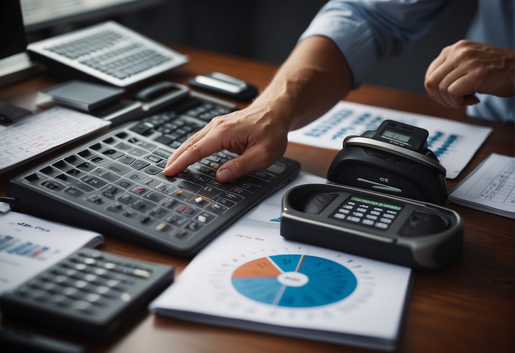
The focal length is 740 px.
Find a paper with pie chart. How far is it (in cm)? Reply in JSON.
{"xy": [288, 285], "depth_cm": 70.5}
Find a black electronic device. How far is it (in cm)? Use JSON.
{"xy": [142, 187], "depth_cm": 81.0}
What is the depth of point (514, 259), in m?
0.78
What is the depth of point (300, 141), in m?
1.04
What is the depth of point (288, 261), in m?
0.74
